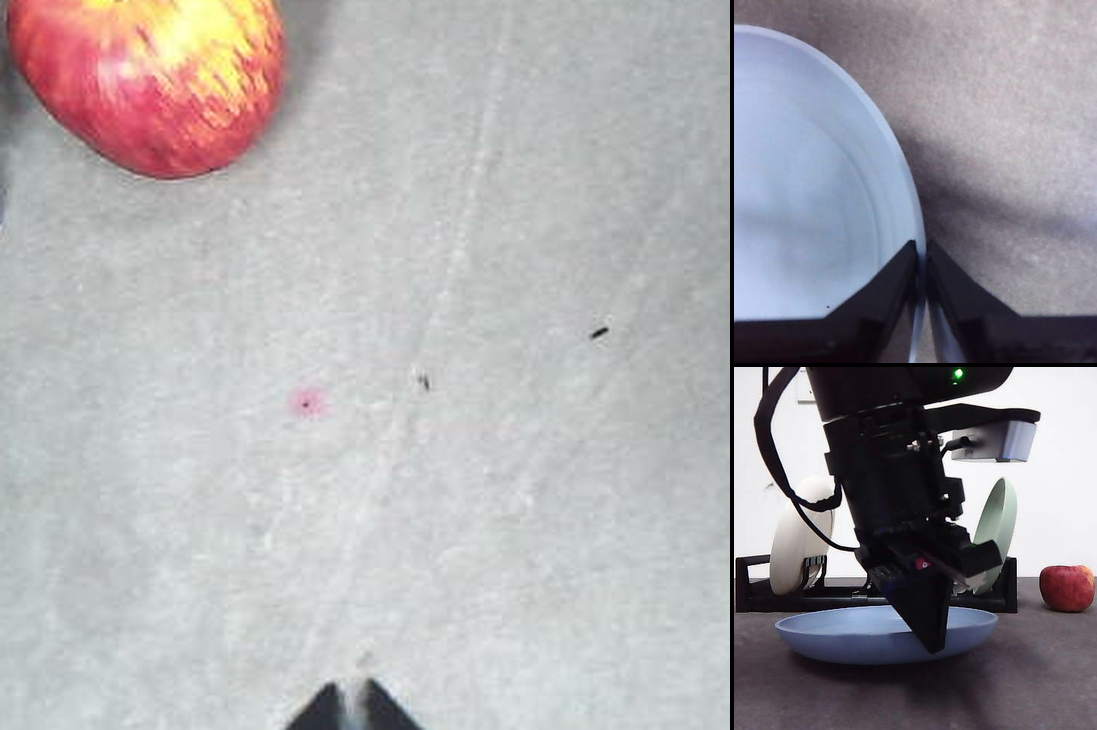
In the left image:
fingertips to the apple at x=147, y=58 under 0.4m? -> Yes
